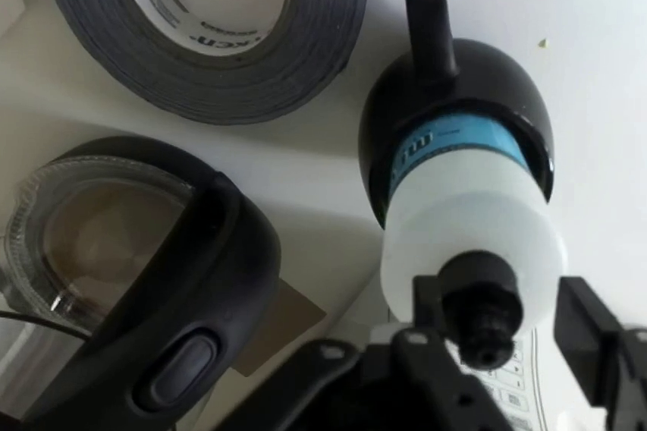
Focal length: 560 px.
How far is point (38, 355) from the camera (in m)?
0.229
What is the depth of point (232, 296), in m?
0.235
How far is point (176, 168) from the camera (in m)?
0.345
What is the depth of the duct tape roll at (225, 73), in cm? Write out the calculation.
Actual size ≈ 13.5 cm
Opposite edges: (87, 50), (351, 50)
Apparent size = 351 - 87 = 264 px
Depth = focal length · actual size / apparent size = 560 · 13.5 / 264 = 28.6 cm
